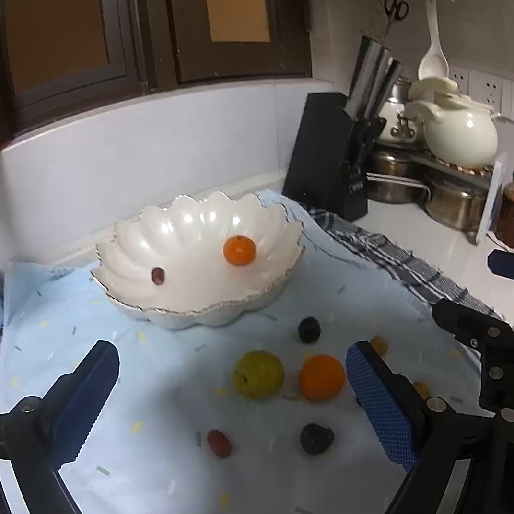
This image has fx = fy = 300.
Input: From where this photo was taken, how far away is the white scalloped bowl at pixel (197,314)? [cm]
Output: 28.8 cm or so.
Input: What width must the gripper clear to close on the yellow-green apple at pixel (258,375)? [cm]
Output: 4.9 cm wide.
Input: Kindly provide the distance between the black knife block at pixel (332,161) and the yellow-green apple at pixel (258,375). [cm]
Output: They're about 37.6 cm apart.
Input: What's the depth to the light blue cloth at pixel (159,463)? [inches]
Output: Close to 8.4 in.
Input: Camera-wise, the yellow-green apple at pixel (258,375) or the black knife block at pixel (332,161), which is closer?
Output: The yellow-green apple is the nearer one.
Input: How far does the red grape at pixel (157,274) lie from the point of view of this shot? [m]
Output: Estimated at 0.411 m.
